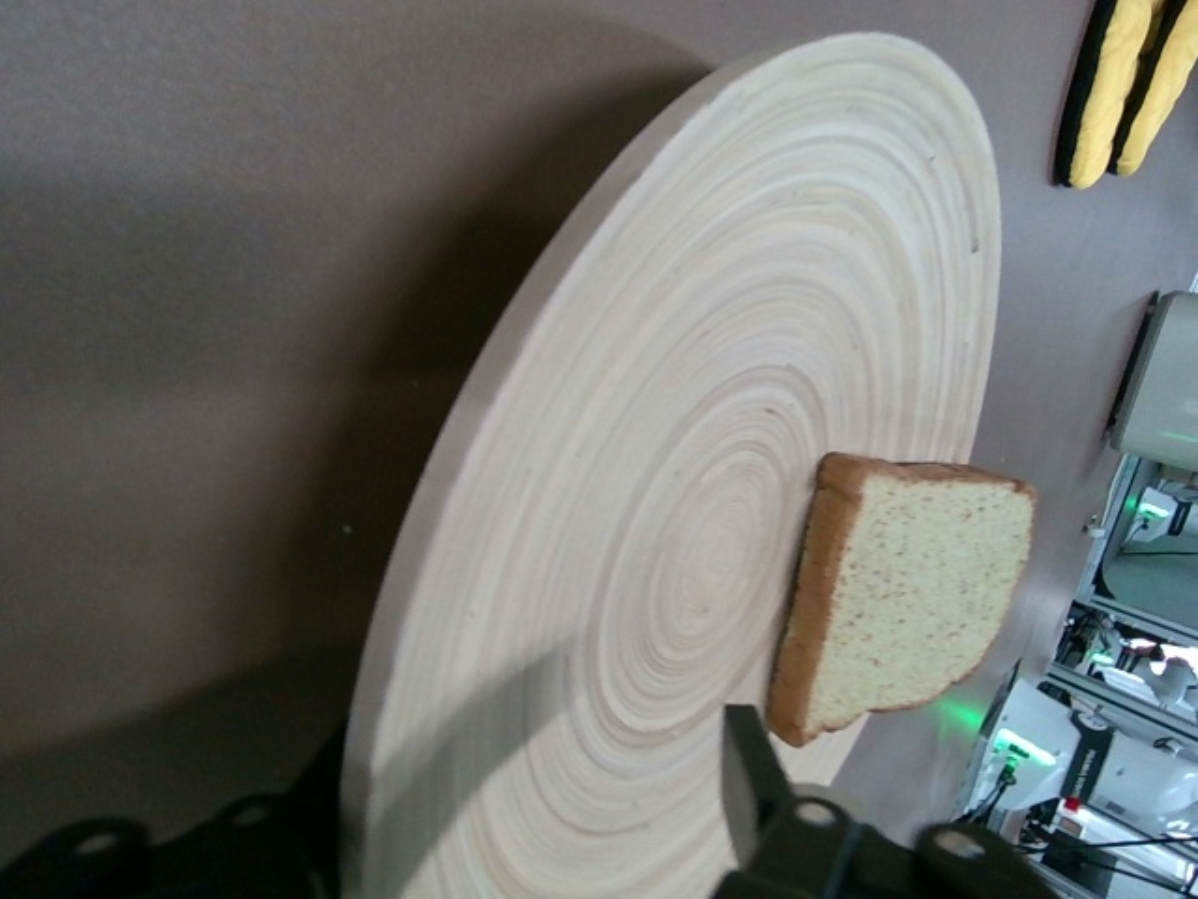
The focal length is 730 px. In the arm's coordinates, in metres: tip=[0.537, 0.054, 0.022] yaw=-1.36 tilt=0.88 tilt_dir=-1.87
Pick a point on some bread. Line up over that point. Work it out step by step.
Bread: pixel (918, 547)
Going straight down, the gripper lands at: (534, 713)
Offset right in the image: about 0.178 m
Offset up in the image: about -0.035 m, after correcting for the viewing angle (in raw pixels, the point is above the landing spot)
Image right, in the arm's axes = (cos(yaw), sin(yaw)) = (cos(-1.36), sin(-1.36)) = (0.209, -0.978)
Image up, in the arm's axes = (-sin(yaw), cos(yaw)) = (0.978, 0.209)
Move = offset right * image right + offset up * image up = 0.178 * (0.209, -0.978) + (-0.035) * (0.978, 0.209) = (0.003, -0.181) m
New position = tip + move = (0.537, 0.054) + (0.003, -0.181) = (0.540, -0.127) m
Distance to move = sqrt(0.003^2 + (-0.181)^2) = 0.181 m
Lined up already (within 0.02 m)? 0.181 >= 0.02, so no
